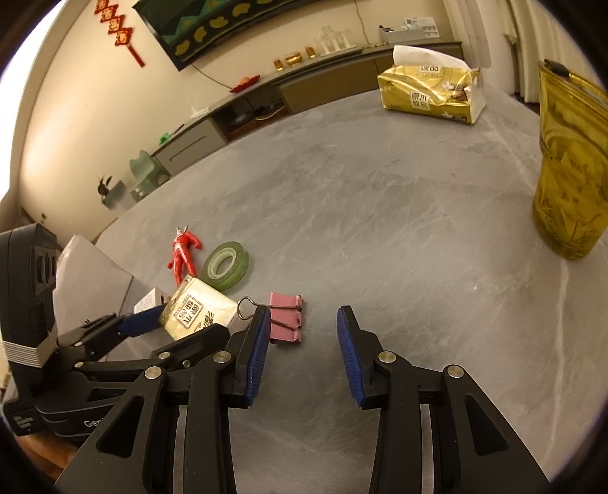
Operator: Depth of the surface at column 115, row 140 from the viewer, in centimetres?
Robot: 155.2 centimeters
Operator: Given the surface at column 288, row 84 and the surface at column 417, row 276, return the one closer to the camera.
Robot: the surface at column 417, row 276
Operator: Looking from the camera, how much further away is the surface at column 149, row 128 than the surface at column 475, row 230, in centimetres?
Robot: 140.1 centimeters
Operator: I need the actual distance from the surface at column 115, row 140 to the surface at column 180, row 74, not the on-screen one. Answer in centimetres.
Robot: 99.7 centimeters
Operator: Next, the distance between the surface at column 149, row 128 and the surface at column 417, row 276. Answer in centimetres.
Robot: 225.9 centimeters
